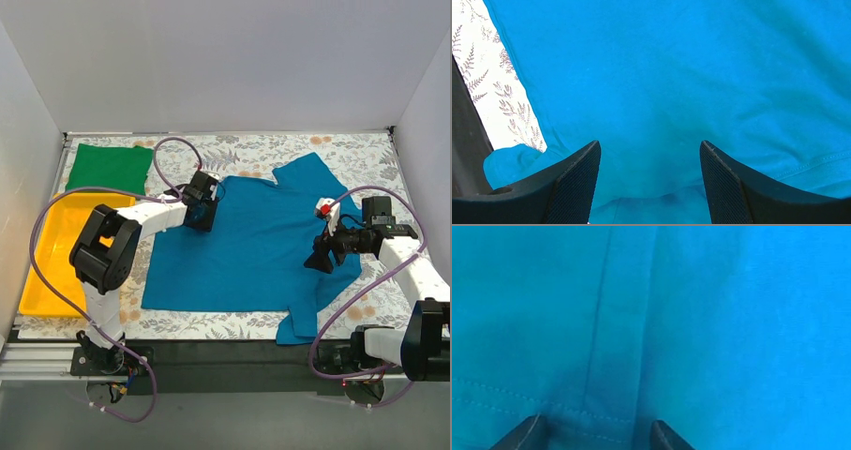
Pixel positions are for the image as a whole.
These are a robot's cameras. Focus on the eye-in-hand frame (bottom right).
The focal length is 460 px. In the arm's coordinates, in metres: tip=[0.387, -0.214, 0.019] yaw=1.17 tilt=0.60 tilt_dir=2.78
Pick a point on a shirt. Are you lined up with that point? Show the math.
Shirt: at (620, 323)
Spot straight below the gripper: (595, 429)
Offset right in the picture ~ 0.007 m
Offset up in the picture ~ 0.034 m
Picture right, in the arm's axes = (cos(yaw), sin(yaw)) = (cos(1.17), sin(1.17)) = (0.390, 0.921)
Picture up, in the arm's axes = (-sin(yaw), cos(yaw)) = (-0.921, 0.390)
Move = offset right * picture right + offset up * picture up = 0.007 * (0.390, 0.921) + 0.034 * (-0.921, 0.390) = (-0.029, 0.020) m
Goal = tip + move = (0.387, -0.214) + (-0.029, 0.020) = (0.358, -0.194) m
Distance to move = sqrt((-0.029)**2 + 0.020**2) = 0.035 m
Lined up (within 0.02 m)? 0.035 >= 0.02, so no
